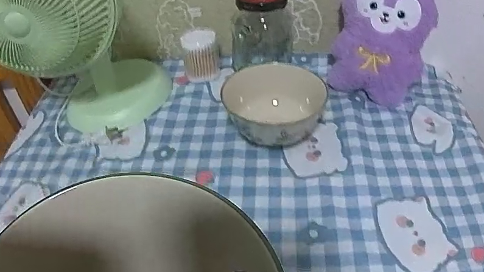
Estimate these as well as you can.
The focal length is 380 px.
Query: To put a marker next to the purple plush toy on the side farthest from the green desk fan, should it go on the right or left of the purple plush toy in the photo?
Result: right
Query: If a wiper moved leftward across the whole photo, which would it pass later, the green desk fan or the purple plush toy?
Result: the green desk fan
Query: If a radar at the camera scanned the scene, which of the purple plush toy or the green desk fan would give the longer echo delay?
Result: the purple plush toy
Query: Does the purple plush toy fail to be farther from the lens than the green desk fan?
Result: no
